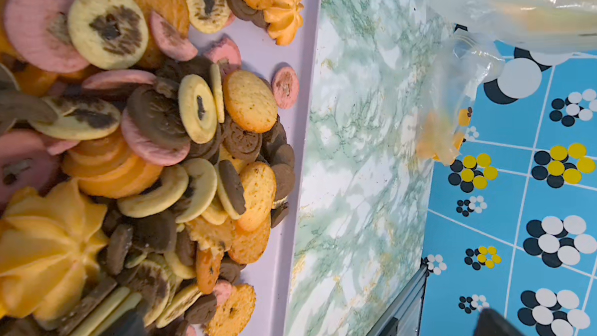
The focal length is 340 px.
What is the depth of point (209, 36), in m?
0.205
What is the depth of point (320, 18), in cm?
30.4
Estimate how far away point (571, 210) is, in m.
0.664
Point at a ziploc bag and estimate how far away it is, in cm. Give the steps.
Position in the image: (473, 63)
Opposite edges: (425, 84), (472, 108)
Apparent span = √((472 − 425)² + (108 − 84)²) = 53 px
Actual span ≈ 8.6 cm
Depth = focal length × actual span ÷ apparent span = 340 × 8.6 ÷ 53 = 55.2 cm
